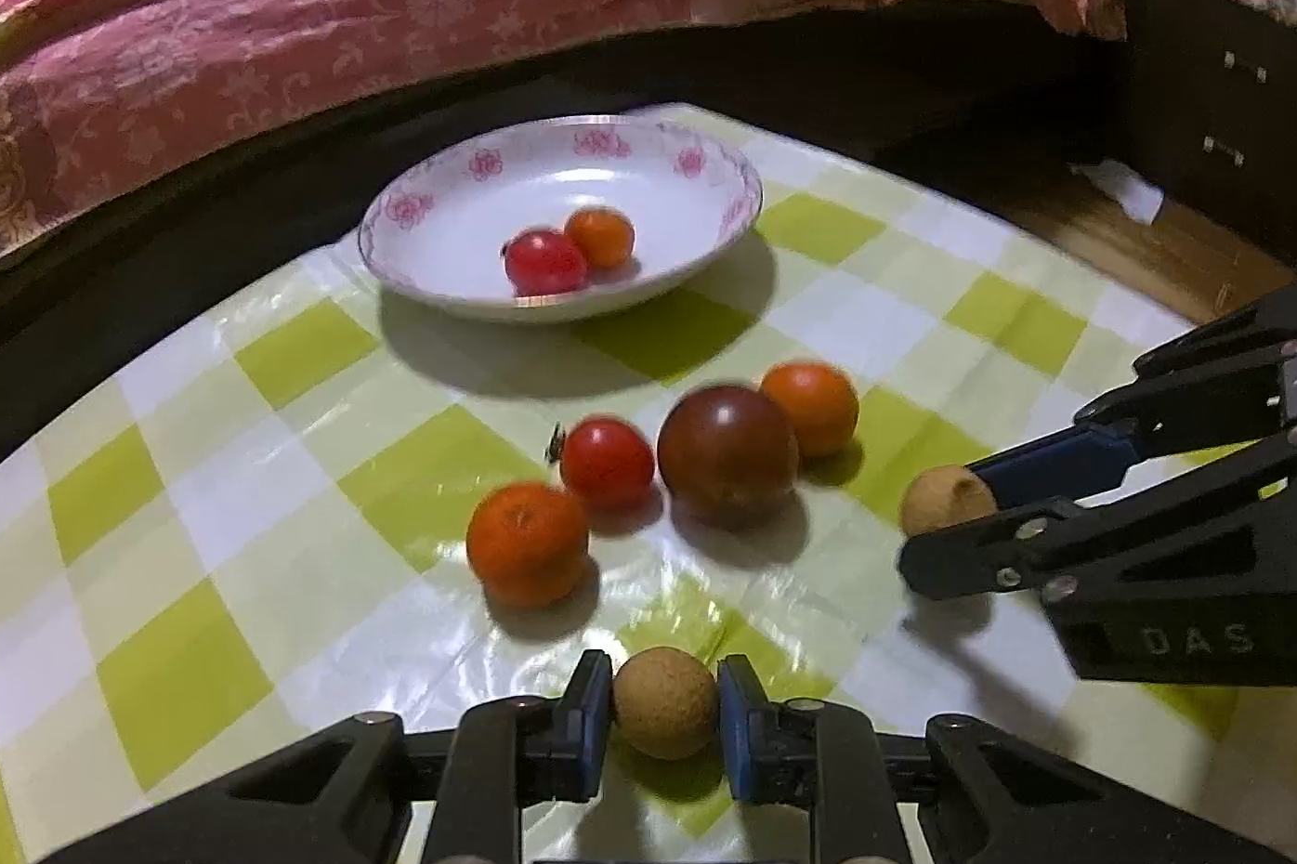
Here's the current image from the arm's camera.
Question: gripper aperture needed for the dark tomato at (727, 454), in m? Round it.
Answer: Best guess: 0.04 m.

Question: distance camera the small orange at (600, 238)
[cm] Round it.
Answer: The camera is 28 cm from the small orange at (600, 238).

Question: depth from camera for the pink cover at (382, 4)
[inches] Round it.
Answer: Roughly 11 in.

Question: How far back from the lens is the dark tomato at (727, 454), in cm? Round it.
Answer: About 19 cm.

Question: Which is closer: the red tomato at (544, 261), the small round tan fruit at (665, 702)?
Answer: The small round tan fruit is nearer the lens.

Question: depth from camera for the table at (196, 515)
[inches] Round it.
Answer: Estimated at 8 in.

